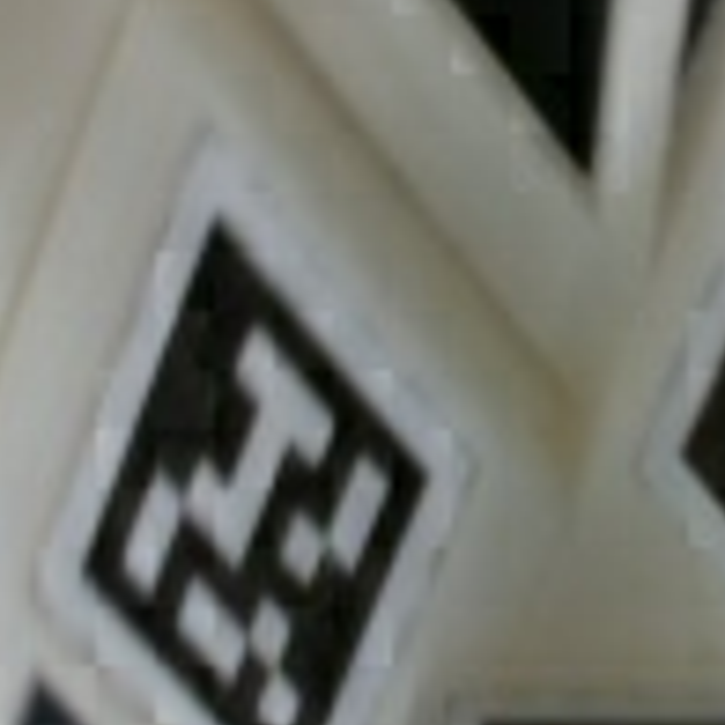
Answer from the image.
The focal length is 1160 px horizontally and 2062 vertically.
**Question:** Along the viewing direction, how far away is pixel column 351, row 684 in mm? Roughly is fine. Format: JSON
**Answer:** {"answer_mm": 100}

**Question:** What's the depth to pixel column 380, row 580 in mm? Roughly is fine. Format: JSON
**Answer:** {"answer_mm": 98}

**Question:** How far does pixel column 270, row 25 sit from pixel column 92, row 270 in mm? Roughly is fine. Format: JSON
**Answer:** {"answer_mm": 19}

